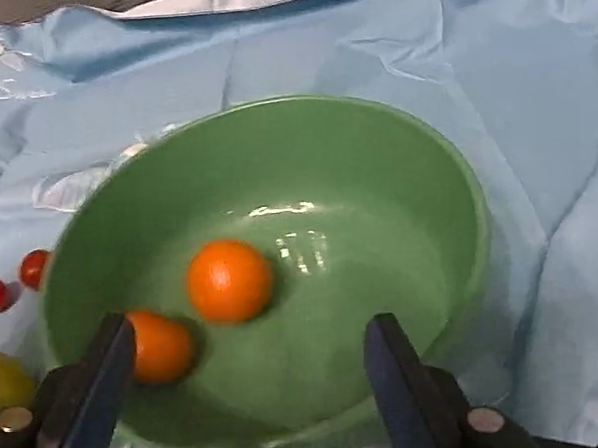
If this image were a map with north pointing down, which of the small orange at (228,278) or the yellow-green fruit at (5,386) would lie further north?
the yellow-green fruit
Which direction would be a mistaken instruction for sliding from the yellow-green fruit at (5,386) over to the small orange at (228,278) in this image, right or left?
left
Splitting the image with a vertical line between the yellow-green fruit at (5,386) and the small orange at (228,278), is the yellow-green fruit at (5,386) in the left or right part?
left
